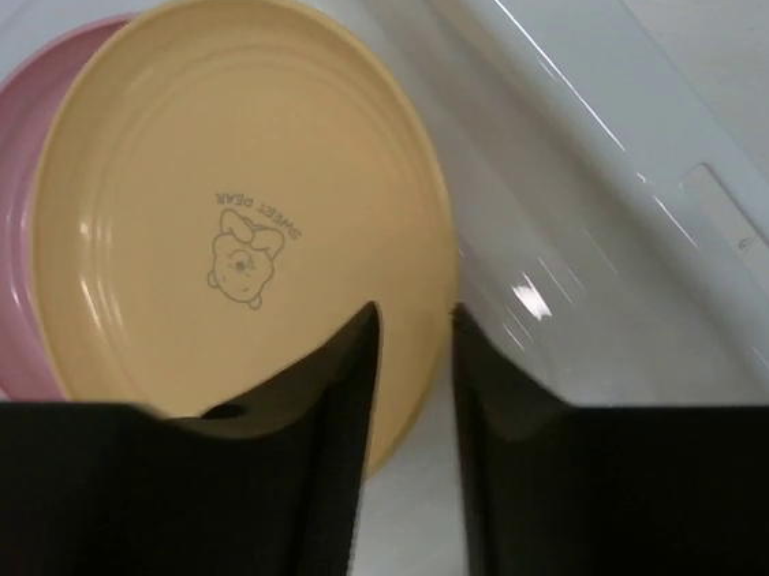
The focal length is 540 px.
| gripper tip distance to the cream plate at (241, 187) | 80 mm |
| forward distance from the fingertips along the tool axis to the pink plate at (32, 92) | 106 mm |
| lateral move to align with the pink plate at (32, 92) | left: 161 mm |
